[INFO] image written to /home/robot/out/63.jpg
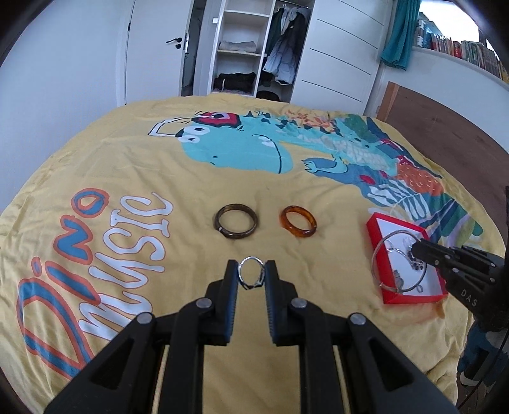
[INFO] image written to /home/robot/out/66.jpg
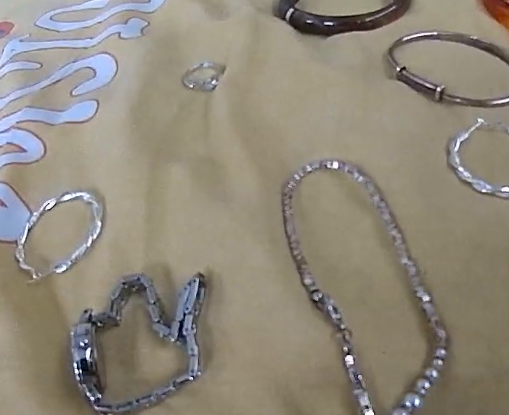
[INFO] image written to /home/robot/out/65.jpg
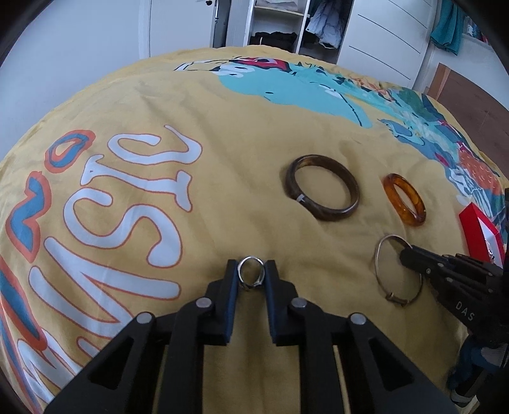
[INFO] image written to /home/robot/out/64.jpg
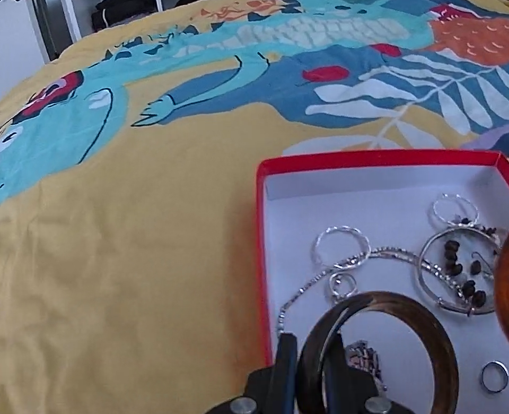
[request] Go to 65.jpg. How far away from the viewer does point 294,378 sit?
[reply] Point 294,378 sits about 7.5 cm away.
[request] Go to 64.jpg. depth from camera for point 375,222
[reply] That's 22.7 cm.
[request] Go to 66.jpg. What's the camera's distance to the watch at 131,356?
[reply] About 13.2 cm.
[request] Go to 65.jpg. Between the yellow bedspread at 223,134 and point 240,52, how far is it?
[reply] I'd say 73.7 cm.
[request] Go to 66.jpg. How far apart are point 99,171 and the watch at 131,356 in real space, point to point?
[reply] Roughly 8.5 cm in a straight line.
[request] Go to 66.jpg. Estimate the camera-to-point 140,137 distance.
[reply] Somewhere near 19.7 cm.
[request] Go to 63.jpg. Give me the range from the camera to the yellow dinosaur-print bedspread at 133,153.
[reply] Approximately 44.0 cm.
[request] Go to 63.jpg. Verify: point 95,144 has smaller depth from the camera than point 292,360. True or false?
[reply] False.
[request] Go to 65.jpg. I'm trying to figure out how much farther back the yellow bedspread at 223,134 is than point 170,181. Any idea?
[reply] 5.1 cm, approximately.
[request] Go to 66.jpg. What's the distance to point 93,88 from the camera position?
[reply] Approximately 23.4 cm.
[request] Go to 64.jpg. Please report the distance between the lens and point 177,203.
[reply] I'd estimate 27.2 cm.
